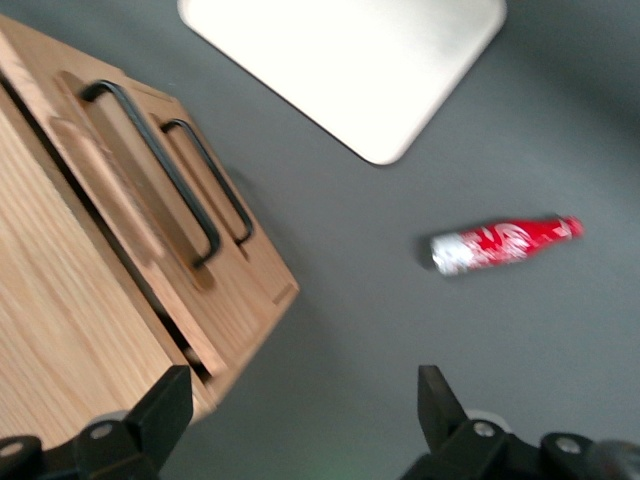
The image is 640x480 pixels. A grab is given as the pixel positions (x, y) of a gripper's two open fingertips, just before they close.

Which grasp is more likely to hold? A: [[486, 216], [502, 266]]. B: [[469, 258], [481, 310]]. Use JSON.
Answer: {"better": "A", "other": "finger_hits_object"}

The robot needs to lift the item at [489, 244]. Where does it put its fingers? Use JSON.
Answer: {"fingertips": [[498, 215], [508, 262]]}

